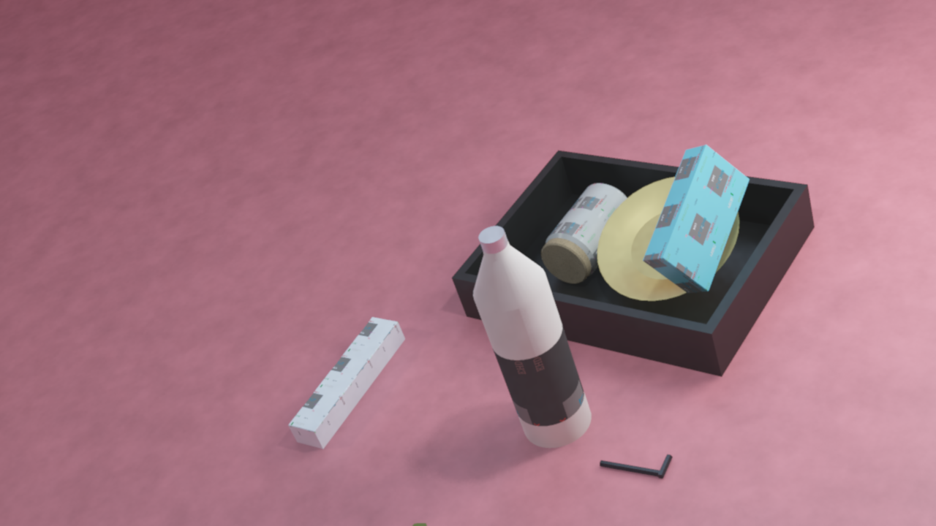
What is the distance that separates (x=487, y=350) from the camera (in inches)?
71.24

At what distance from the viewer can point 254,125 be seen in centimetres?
248.8

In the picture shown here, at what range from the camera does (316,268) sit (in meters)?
2.073

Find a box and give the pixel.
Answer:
[696, 220]

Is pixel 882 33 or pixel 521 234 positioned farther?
pixel 882 33

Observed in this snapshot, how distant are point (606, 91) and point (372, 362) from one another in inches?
27.39

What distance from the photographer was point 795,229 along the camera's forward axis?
175.7 cm

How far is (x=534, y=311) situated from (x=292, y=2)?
156.2 cm

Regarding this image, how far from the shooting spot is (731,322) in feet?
5.387

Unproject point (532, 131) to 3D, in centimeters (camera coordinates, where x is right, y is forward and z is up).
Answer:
(10.8, 219.8, 22.1)

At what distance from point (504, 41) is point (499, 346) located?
41.42 inches

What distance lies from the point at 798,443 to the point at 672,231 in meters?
0.307

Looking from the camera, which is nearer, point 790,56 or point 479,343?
point 479,343

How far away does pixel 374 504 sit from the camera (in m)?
1.648

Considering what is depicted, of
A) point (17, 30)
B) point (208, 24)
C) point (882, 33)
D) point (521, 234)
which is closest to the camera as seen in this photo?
point (521, 234)

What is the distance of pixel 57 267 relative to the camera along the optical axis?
2297 mm

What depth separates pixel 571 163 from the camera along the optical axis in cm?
198.0

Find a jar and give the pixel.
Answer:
(580,234)

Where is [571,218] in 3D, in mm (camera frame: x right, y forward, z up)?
(145, 1844, 62)
